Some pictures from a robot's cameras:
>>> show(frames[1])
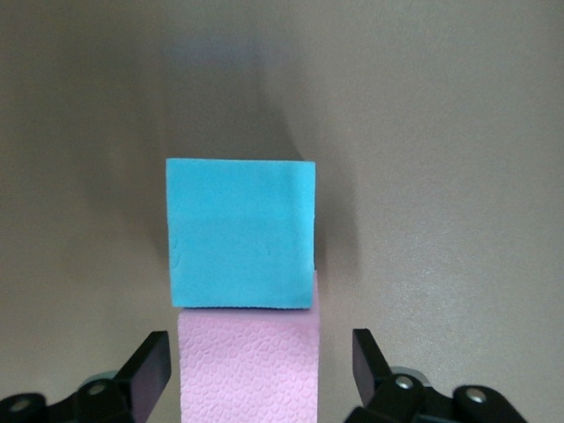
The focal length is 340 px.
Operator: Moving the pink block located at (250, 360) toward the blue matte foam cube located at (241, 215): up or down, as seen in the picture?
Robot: up
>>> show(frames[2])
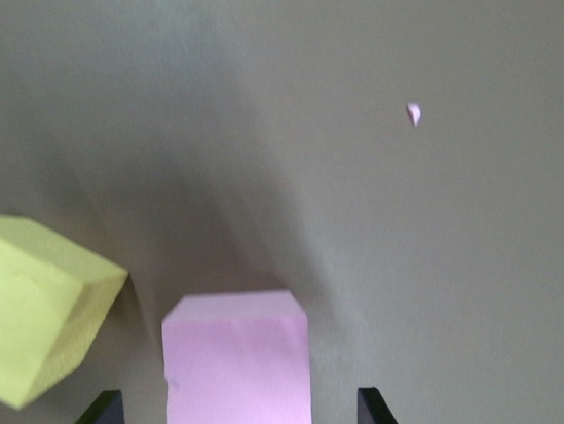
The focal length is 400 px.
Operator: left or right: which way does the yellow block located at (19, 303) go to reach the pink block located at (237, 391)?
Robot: right
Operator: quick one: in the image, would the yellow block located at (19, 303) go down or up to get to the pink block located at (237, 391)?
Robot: down
